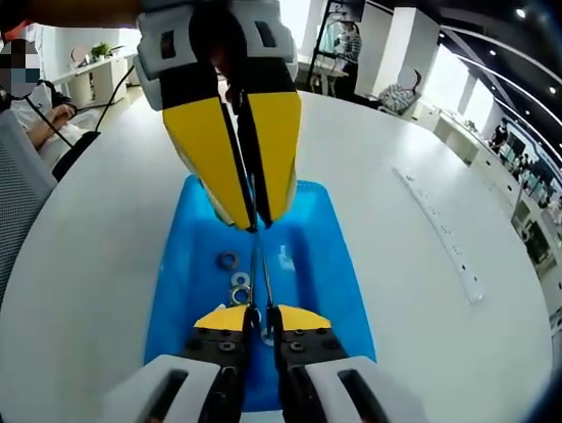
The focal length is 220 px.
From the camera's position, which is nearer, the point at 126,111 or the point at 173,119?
the point at 173,119

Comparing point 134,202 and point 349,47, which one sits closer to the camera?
point 134,202

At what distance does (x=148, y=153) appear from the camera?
26.4 cm

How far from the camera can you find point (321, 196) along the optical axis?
18.9 cm

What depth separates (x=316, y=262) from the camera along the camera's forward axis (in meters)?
0.18

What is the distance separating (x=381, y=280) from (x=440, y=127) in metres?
3.13

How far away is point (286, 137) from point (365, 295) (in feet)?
0.56

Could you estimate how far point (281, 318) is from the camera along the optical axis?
0.10m

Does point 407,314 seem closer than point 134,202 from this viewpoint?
Yes

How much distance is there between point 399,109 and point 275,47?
86.98 inches

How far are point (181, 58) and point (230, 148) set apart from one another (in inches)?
1.92

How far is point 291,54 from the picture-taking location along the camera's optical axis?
7.9cm

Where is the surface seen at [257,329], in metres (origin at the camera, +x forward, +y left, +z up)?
(0.140, 0.016, -0.086)

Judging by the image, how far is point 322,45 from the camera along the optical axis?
139.0cm

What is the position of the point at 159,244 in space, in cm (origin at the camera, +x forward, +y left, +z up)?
(17.3, 11.0, -3.1)

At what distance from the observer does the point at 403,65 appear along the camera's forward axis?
2711 millimetres

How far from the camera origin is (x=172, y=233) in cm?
12.6

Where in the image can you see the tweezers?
[267,279]
